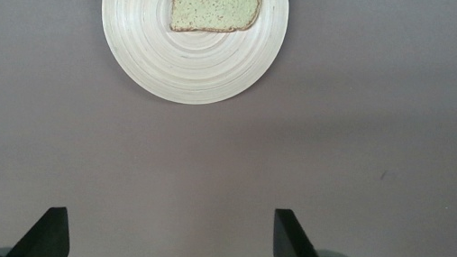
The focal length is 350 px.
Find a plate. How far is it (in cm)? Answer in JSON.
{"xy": [185, 67], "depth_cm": 60.1}
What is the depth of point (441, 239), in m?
0.663
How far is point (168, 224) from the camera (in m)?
0.670
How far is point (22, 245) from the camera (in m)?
0.119
